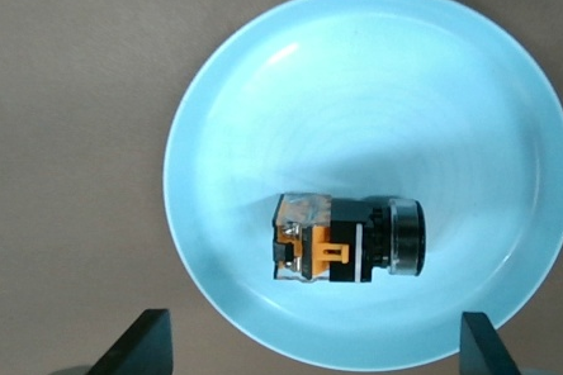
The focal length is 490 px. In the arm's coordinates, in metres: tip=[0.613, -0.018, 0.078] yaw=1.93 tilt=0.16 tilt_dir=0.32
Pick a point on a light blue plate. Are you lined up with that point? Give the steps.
Light blue plate: pixel (355, 90)
Going straight down, the gripper lands at: (322, 271)
Gap right in the image ≈ 0.016 m
Gap up in the image ≈ 0.073 m
Image right, in the arm's axes = (cos(yaw), sin(yaw)) = (cos(1.93), sin(1.93)) = (-0.352, 0.936)
Image up, in the arm's axes = (-sin(yaw), cos(yaw)) = (-0.936, -0.352)
Move = gap right × image right + gap up × image up = 0.016 × (-0.352, 0.936) + 0.073 × (-0.936, -0.352) = (-0.074, -0.011) m
Target = tip + move = (0.613, -0.018) + (-0.074, -0.011) = (0.539, -0.029) m
Length of the move = √((-0.074)² + (-0.011)²) = 0.075 m
Lined up (within 0.02 m)? 0.075 ≥ 0.02, so no
